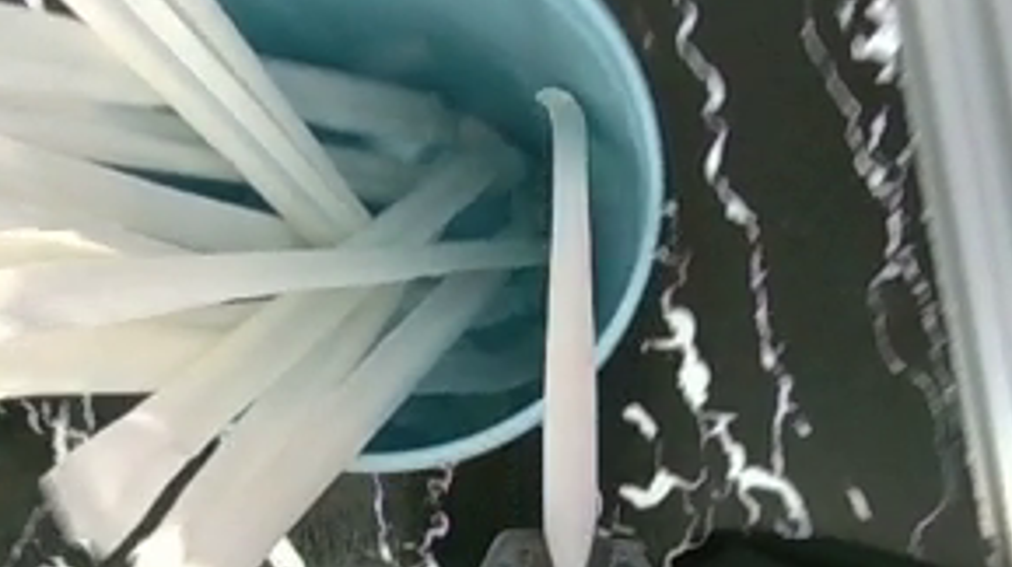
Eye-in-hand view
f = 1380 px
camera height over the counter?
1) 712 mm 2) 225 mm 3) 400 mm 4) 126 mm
3
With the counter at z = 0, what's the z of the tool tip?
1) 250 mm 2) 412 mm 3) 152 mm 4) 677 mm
1
